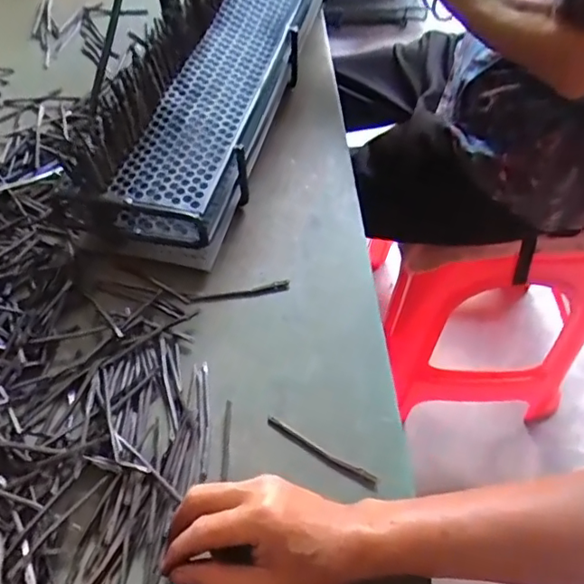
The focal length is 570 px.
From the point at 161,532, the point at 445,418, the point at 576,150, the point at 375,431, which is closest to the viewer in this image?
the point at 161,532

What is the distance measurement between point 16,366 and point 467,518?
0.36 metres

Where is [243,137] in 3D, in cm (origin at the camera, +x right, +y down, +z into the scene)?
(-4.8, -15.2, 55.8)

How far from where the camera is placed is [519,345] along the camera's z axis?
4.048 feet

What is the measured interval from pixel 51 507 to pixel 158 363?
0.14 meters

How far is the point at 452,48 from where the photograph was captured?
96.6 cm

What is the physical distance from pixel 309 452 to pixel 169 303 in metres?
0.19

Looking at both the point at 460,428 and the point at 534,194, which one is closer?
the point at 534,194

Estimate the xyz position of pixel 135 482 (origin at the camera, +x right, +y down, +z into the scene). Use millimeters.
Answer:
(-116, 141, 418)

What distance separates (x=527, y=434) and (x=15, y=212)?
968 mm

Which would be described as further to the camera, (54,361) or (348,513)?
(54,361)

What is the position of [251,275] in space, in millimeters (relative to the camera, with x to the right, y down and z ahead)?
(-39, -16, 543)

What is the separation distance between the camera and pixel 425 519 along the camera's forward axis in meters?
0.37

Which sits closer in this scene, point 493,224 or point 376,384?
point 376,384

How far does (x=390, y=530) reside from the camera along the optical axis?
0.36 metres

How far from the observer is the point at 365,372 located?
1.577 feet

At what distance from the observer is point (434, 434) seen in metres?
1.08

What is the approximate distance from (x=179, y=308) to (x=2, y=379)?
0.15 m

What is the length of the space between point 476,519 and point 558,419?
0.88 meters

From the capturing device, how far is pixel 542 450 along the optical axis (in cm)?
109.2

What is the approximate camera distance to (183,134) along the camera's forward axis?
55.3 cm

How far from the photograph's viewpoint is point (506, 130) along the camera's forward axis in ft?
2.25

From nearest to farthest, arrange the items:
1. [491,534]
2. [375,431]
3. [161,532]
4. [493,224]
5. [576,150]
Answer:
[491,534]
[161,532]
[375,431]
[576,150]
[493,224]
